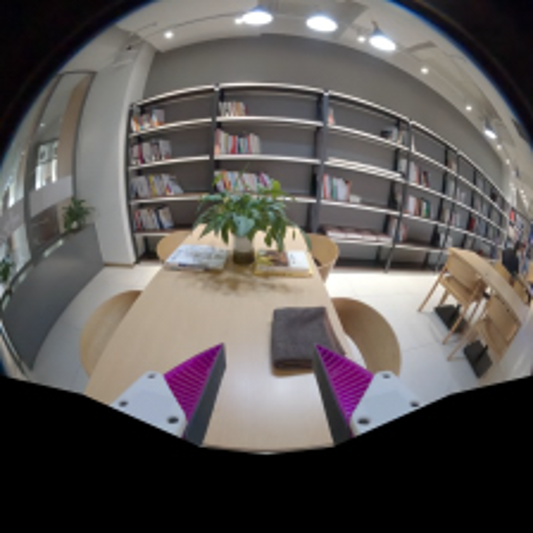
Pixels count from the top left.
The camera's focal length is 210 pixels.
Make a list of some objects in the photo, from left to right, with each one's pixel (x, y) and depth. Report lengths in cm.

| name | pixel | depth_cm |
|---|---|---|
| wooden chair | [172, 241] | 118.2 |
| wooden table | [179, 315] | 58.5 |
| book | [201, 258] | 85.7 |
| green potted plant | [243, 212] | 71.7 |
| book | [291, 262] | 84.2 |
| dark gray folded towel | [298, 331] | 50.6 |
| wooden chair | [324, 248] | 128.7 |
| wooden chair | [377, 341] | 60.7 |

